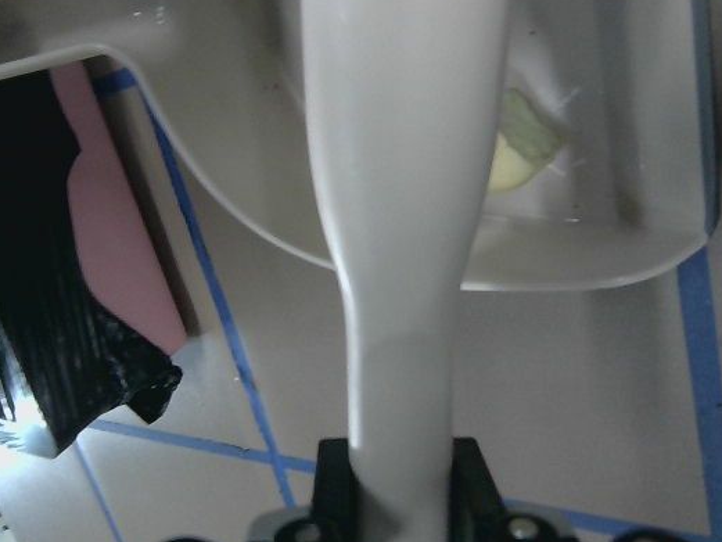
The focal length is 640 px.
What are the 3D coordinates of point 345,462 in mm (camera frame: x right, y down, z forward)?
(-3, 43, 146)

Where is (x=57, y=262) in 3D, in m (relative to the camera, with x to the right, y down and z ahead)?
(-0.139, -0.004, 0.292)

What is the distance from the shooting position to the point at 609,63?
0.627 ft

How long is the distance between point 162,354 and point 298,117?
0.540ft

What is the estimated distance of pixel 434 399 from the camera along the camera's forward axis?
13.9cm

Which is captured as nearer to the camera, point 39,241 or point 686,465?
point 686,465

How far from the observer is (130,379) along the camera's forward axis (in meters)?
0.330

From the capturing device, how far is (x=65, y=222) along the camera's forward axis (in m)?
0.295

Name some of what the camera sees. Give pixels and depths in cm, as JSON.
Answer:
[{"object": "brush handle", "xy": [403, 190], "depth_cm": 12.4}, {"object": "peel", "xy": [521, 143], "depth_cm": 21.5}]

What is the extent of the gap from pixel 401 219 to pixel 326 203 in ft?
0.055

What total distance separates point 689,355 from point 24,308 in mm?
267

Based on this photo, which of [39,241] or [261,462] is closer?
[39,241]

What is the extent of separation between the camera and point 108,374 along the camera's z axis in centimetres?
31.8

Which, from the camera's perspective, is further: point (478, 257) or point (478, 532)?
point (478, 257)

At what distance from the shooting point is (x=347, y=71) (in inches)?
4.69

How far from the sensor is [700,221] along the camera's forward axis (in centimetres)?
19.9

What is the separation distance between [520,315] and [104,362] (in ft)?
0.657

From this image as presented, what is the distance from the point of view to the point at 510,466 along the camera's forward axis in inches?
11.39
